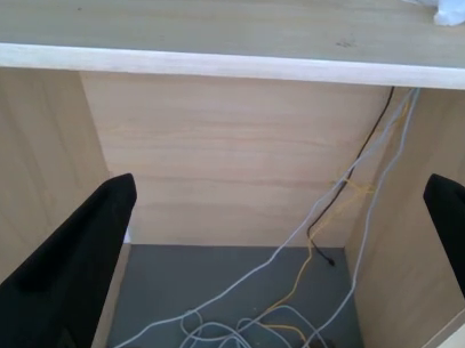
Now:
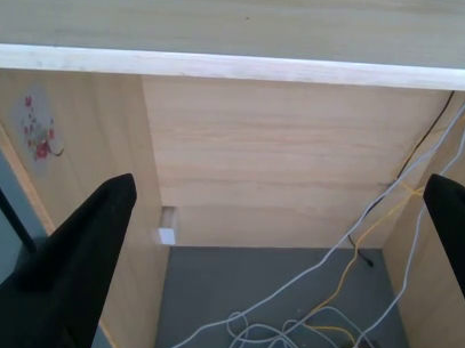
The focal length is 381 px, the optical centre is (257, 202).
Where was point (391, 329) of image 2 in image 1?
[344, 327]
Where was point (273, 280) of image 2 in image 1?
[231, 278]
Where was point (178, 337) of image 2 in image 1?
[132, 334]
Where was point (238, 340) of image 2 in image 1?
[190, 338]
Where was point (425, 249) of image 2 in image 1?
[376, 247]
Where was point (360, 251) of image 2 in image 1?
[320, 250]
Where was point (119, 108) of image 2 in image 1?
[42, 105]
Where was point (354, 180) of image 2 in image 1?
[306, 179]
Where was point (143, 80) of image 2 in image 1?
[82, 77]
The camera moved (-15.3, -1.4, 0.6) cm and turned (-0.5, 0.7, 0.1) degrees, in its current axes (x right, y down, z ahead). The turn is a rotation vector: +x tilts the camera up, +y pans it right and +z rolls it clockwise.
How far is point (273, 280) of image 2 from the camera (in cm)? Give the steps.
In image 1: (231, 278)
Lens distortion: small
Corrected for the turn = (231, 278) rotated by (0.5, -0.7, -0.1) degrees = (226, 275)
Shift in x = 226 - 273 = -47 px
Pixels from centre = 226 - 257 = -31 px
Depth = (focal length × move right - pixels from centre × move ahead) / shift = (381 × (-15.3) - (-31) × 0.6) / (-47) = (-5829.3 - (-18.6)) / (-47) = -5810.7 / (-47) = 123.6 cm
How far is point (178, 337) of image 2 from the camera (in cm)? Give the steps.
In image 1: (132, 334)
Lens distortion: small
Corrected for the turn = (132, 334) rotated by (0.5, -0.7, -0.1) degrees = (127, 331)
Shift in x = 127 - 178 = -51 px
Pixels from centre = 127 - 257 = -130 px
Depth = (focal length × move right - pixels from centre × move ahead) / shift = (381 × (-15.3) - (-130) × 0.6) / (-51) = (-5829.3 - (-78)) / (-51) = -5751.3 / (-51) = 112.8 cm
